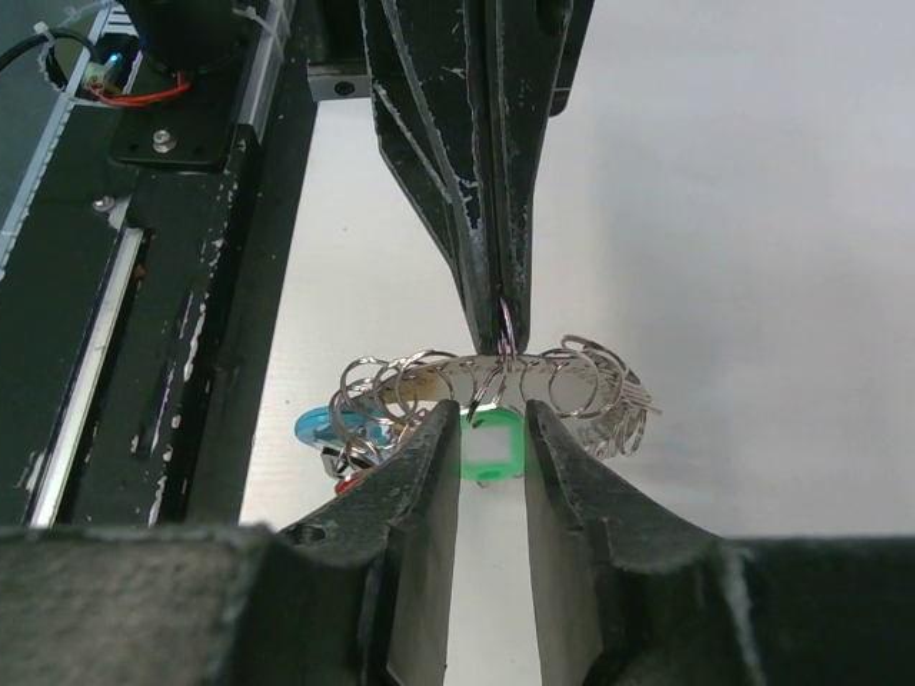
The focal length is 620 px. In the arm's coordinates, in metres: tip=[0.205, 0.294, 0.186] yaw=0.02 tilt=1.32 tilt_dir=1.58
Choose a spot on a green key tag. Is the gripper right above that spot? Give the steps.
Green key tag: pixel (499, 428)
Spot straight below the gripper: (489, 436)
Gap right in the picture: about 0.003 m
Gap up in the picture: about 0.003 m
Picture right, in the arm's axes = (cos(yaw), sin(yaw)) = (cos(0.02), sin(0.02)) = (1.000, 0.020)
Picture up, in the arm's axes = (-sin(yaw), cos(yaw)) = (-0.020, 1.000)
Move = gap right * picture right + gap up * picture up = 0.003 * (1.000, 0.020) + 0.003 * (-0.020, 1.000) = (0.003, 0.003) m
New position = tip + move = (0.205, 0.294) + (0.003, 0.003) = (0.208, 0.297) m
Distance to move = sqrt(0.003^2 + 0.003^2) = 0.004 m
Lined up (within 0.02 m)? 0.004 < 0.02, so yes
